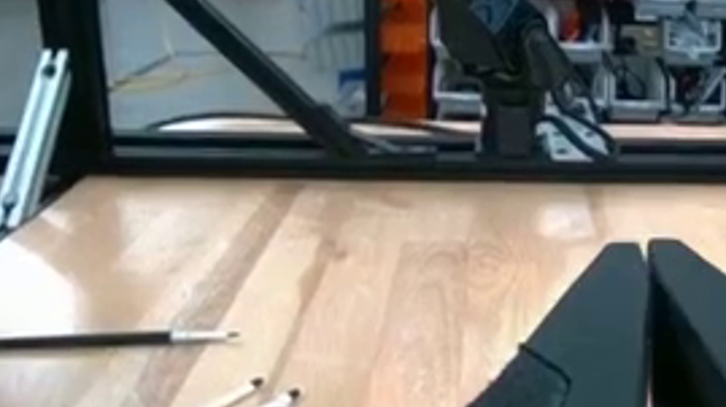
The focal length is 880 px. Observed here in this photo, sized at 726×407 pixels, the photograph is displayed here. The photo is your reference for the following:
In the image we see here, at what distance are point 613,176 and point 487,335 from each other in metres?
0.28

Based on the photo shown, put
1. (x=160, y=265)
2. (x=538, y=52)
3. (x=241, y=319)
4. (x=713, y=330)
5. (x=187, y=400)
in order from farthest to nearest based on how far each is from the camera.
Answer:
1. (x=538, y=52)
2. (x=160, y=265)
3. (x=241, y=319)
4. (x=187, y=400)
5. (x=713, y=330)

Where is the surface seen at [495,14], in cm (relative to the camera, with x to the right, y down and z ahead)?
(10.5, -15.0, 68.4)

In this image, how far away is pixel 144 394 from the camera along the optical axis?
1.563ft

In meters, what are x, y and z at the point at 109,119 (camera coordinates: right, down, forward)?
(-0.207, -0.072, 0.792)

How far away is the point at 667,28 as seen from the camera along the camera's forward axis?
6.910 feet

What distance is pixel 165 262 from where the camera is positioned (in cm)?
62.4

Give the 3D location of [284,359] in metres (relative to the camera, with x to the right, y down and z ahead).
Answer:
(-0.039, 0.083, 0.497)

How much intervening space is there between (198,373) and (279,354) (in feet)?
0.14

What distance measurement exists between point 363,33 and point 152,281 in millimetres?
2250

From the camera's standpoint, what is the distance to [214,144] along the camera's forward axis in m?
0.82

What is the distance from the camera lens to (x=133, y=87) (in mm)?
3767

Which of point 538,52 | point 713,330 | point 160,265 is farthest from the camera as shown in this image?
point 538,52

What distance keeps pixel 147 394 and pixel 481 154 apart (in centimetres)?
36.6

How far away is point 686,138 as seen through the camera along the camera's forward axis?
0.80 metres

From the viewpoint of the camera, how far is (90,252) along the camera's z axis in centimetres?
64.4

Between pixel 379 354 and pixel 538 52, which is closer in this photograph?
pixel 379 354

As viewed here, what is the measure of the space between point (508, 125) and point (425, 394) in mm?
335

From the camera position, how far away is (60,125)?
76.3 centimetres

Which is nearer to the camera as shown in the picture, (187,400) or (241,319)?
(187,400)

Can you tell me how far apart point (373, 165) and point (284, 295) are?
21.5 centimetres

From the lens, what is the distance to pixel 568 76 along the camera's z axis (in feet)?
2.42
